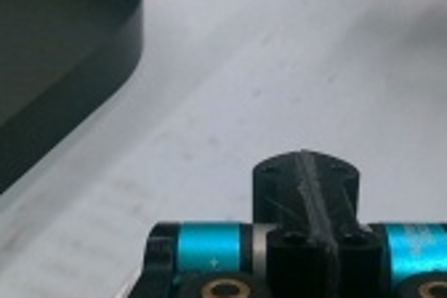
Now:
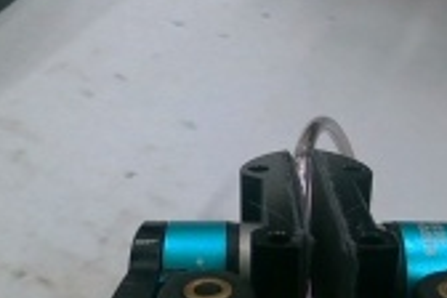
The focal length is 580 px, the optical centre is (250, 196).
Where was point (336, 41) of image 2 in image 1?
[396, 95]
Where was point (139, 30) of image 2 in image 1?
[225, 101]
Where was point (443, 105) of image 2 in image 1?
out of view
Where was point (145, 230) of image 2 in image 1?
on the gripper
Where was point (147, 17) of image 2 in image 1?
[230, 89]
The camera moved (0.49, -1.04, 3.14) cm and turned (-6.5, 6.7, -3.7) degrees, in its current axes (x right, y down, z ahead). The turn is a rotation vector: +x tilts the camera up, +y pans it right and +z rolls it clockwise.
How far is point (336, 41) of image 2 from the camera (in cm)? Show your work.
In image 1: (396, 95)
Lens distortion: small
With the camera's turn undone = (396, 95) rotated by (6.5, -6.7, 3.7) degrees = (337, 36)
Disparity in y = 36 - 41 = -5 px, too small to triangulate
Depth by eye ~ 26.3 cm
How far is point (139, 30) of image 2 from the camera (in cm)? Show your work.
In image 1: (225, 101)
Lens distortion: small
With the camera's turn undone = (225, 101) rotated by (6.5, -6.7, 3.7) degrees = (163, 27)
Disparity in x = 163 - 139 = 24 px
Pixels from centre = 163 - 250 = -87 px
Depth = (focal length * move right - pixels from centre * move ahead) / disparity = (580 * 0.49 - (-87) * 3.14) / 24 = (284.2 - (-273.18)) / 24 = 557.38 / 24 = 23.2 cm
